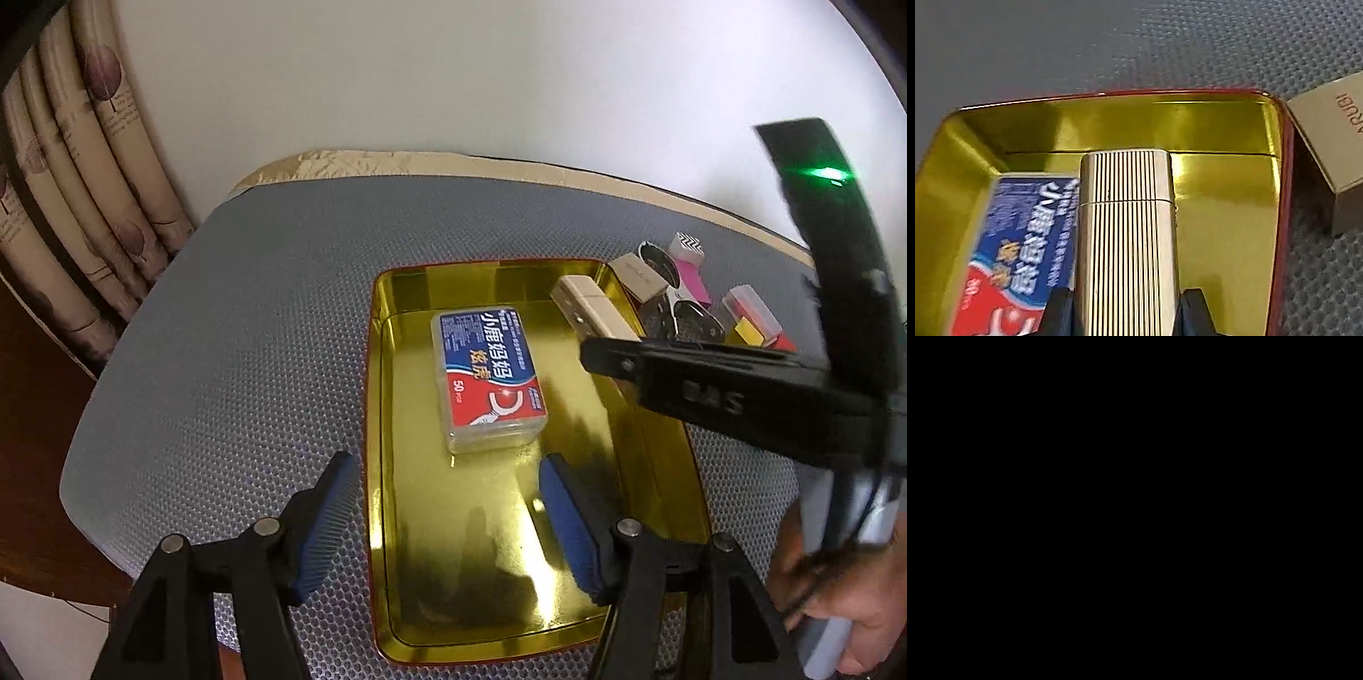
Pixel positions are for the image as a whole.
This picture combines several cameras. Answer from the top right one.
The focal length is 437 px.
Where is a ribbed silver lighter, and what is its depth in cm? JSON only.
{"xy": [1126, 276], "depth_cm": 11.1}
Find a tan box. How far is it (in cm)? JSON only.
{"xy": [1361, 149], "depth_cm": 13.7}
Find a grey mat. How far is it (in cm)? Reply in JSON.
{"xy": [1272, 6], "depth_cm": 24.4}
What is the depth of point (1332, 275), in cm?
16.2
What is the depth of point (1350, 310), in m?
0.152
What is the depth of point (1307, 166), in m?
0.155
